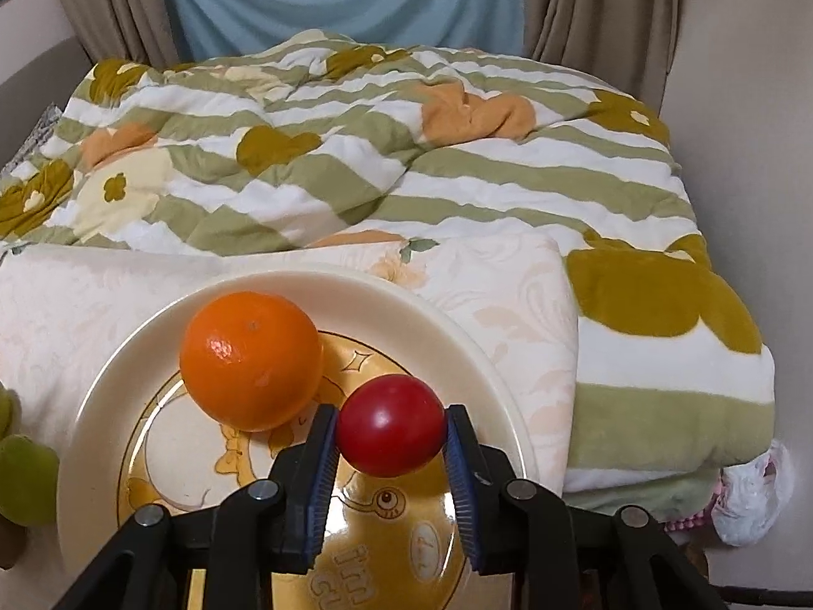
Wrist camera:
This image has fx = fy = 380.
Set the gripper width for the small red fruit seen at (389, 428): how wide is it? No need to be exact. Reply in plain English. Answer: Close to 3 centimeters.
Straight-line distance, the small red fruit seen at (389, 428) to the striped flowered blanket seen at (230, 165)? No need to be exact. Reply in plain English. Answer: Straight line: 63 centimeters.
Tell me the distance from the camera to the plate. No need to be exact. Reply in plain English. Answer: It's about 11 centimeters away.
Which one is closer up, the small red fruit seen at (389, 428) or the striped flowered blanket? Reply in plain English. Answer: Should be the small red fruit.
